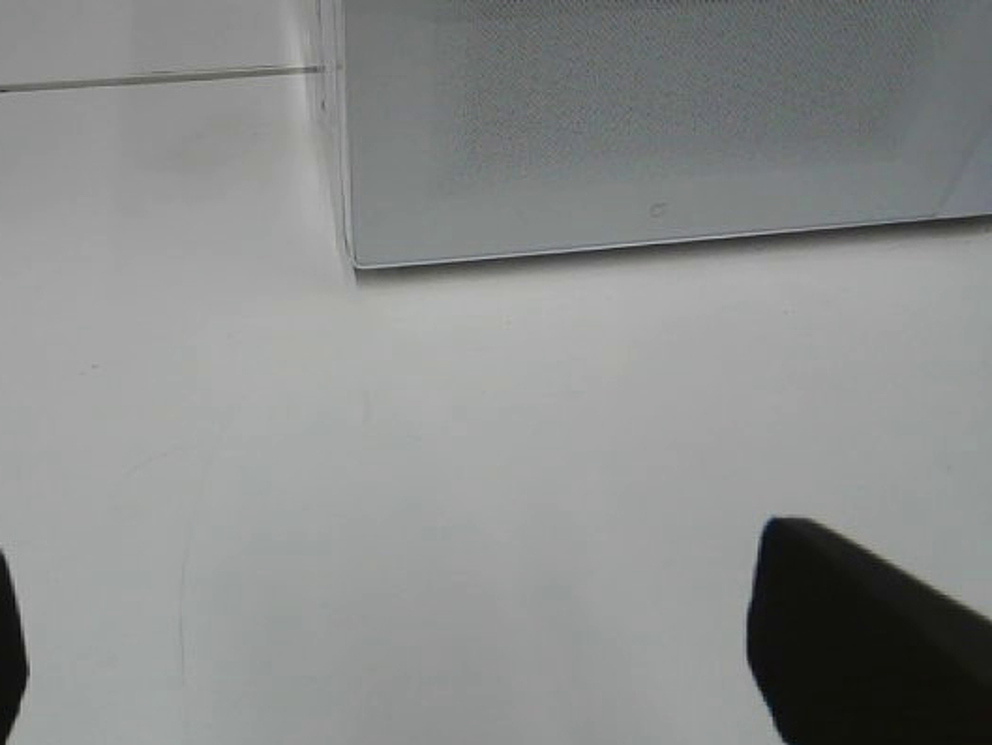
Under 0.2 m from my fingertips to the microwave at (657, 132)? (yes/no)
no
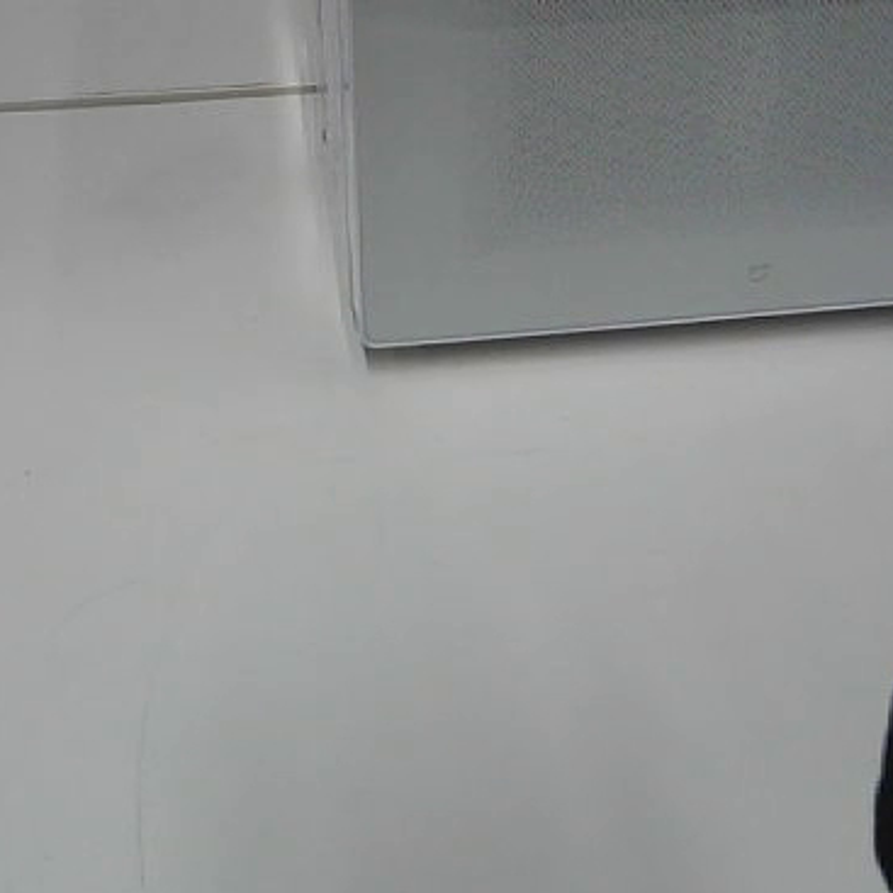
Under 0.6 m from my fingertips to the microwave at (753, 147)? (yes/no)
yes
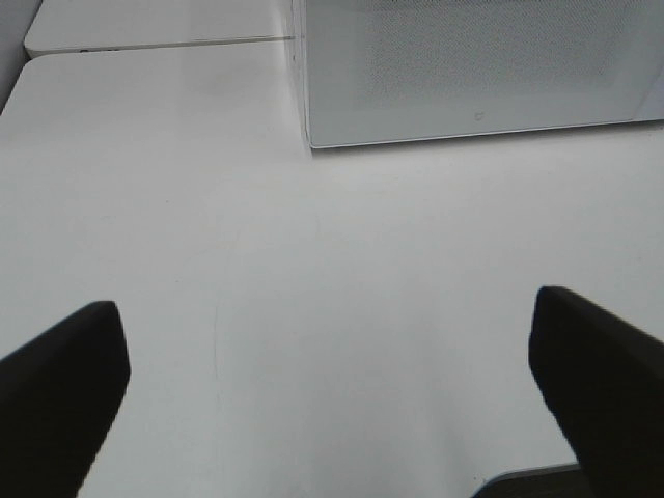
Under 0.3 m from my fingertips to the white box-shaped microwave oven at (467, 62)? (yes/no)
no
